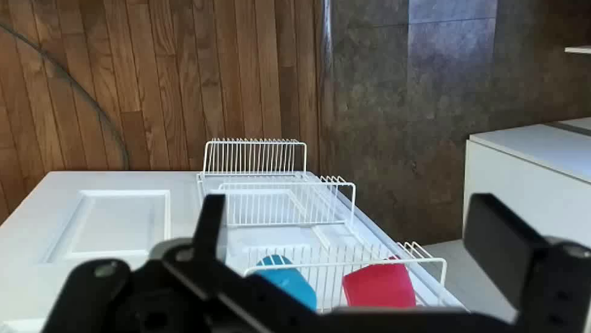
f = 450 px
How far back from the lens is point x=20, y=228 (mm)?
865 millimetres.
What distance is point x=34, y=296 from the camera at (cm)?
65.1 centimetres.
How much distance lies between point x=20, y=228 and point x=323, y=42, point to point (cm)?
94.3 centimetres.
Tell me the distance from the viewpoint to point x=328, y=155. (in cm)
146.8 centimetres.
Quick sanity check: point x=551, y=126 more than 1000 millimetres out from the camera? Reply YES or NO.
YES.
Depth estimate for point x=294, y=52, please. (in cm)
133.0 centimetres.
